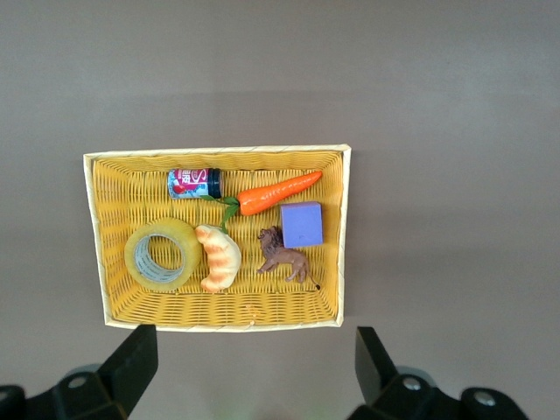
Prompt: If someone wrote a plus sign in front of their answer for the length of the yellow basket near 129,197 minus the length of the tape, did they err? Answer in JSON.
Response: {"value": "no"}

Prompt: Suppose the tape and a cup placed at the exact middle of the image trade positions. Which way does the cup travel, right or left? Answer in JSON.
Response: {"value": "left"}

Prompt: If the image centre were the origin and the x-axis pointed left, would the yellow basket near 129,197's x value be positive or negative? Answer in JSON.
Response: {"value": "positive"}

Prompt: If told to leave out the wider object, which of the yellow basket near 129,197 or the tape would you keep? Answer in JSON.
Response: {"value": "the tape"}

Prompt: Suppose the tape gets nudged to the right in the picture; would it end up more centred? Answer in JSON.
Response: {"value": "yes"}

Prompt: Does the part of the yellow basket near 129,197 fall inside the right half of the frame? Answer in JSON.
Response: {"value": "no"}

